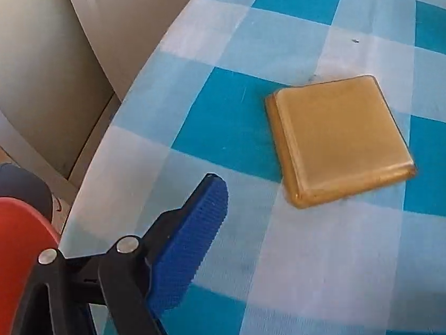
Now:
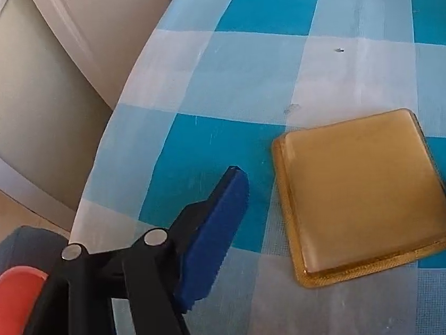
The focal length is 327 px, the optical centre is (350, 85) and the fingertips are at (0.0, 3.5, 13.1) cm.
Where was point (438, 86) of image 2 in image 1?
[429, 81]
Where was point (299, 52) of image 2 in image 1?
[323, 37]
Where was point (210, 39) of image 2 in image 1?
[247, 12]
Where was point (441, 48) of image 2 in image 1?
[435, 54]
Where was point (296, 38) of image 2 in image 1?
[320, 25]
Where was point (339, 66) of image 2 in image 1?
[354, 53]
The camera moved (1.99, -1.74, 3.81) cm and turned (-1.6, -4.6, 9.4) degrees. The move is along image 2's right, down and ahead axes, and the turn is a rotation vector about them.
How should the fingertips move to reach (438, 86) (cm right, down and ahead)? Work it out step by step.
Same point in image 1: (429, 81)
Lens distortion: small
Without the rotation = (429, 81) rotated by (1.6, 4.6, -9.4) degrees = (455, 56)
Disparity in y = 56 − 86 = -30 px
Pixels from centre = 56 − 85 = -29 px
Depth = (focal length × move down − pixels from centre × move ahead) / disparity = (327 × (-1.74) − (-29) × 3.81) / (-30) = (-568.98 − (-110.49)) / (-30) = -458.49 / (-30) = 15.3 cm
Right of the camera = (x − centre x) × depth / focal length = (438 − 350) × 15.3 / 327 = 4.1 cm
Down from the camera = (y − centre y) × depth / focal length = (86 − 85) × 15.3 / 327 = 0.0 cm
From the fingertips = (right, down, depth) − fingertips = (4.1, 0.0, 15.3) − (0.0, 3.5, 13.1) = (4.1, -3.5, 2.2) cm
Between the fingers? no
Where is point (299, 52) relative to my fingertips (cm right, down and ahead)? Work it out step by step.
Same point in image 1: (323, 37)
Lens distortion: small
Without the rotation = (323, 37) rotated by (1.6, 4.6, -9.4) degrees = (341, 31)
Disparity in x = 341 − 299 = 42 px
Pixels from centre = 341 − 350 = -9 px
Depth = (focal length × move right − pixels from centre × move ahead) / disparity = (327 × 1.99 − (-9) × 3.81) / 42 = (650.73 − (-34.29)) / 42 = 685.02 / 42 = 16.3 cm
Right of the camera = (x − centre x) × depth / focal length = (299 − 350) × 16.3 / 327 = -2.5 cm
Down from the camera = (y − centre y) × depth / focal length = (52 − 85) × 16.3 / 327 = -1.6 cm
From the fingertips = (right, down, depth) − fingertips = (-2.5, -1.6, 16.3) − (0.0, 3.5, 13.1) = (-2.5, -5.1, 3.2) cm
Between the fingers? no
